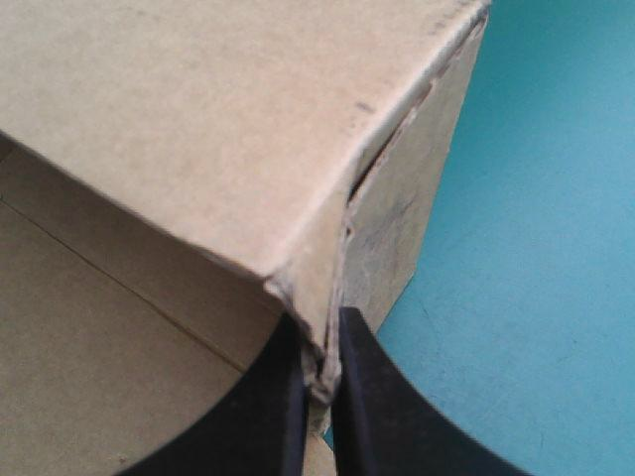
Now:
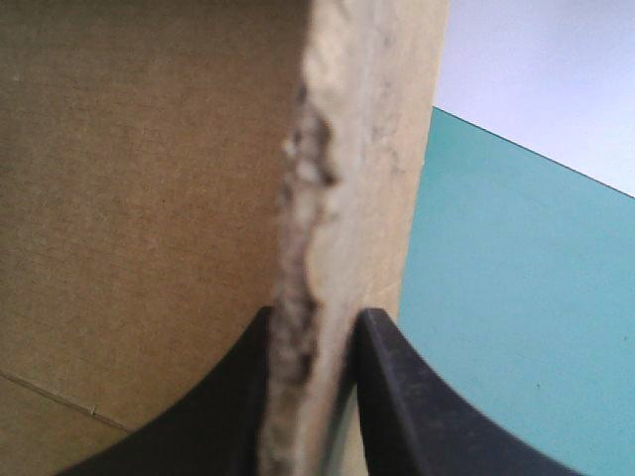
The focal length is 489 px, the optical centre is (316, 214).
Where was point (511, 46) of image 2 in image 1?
out of view
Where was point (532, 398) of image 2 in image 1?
out of view
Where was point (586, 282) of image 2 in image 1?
out of view
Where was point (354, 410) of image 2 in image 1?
moved
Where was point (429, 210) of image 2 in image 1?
[608, 51]
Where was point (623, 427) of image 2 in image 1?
out of view
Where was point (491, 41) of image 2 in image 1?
out of view
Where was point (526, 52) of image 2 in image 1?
out of view
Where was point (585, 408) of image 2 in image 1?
out of view
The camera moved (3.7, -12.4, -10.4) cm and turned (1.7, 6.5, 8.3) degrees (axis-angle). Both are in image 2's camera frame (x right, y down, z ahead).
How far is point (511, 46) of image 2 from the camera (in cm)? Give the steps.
Match in image 1: out of view, so can't triangulate
Depth by eye ≈ 55.8 cm
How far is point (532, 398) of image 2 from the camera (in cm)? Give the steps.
Match in image 1: out of view, so can't triangulate
Depth by eye ≈ 38.7 cm
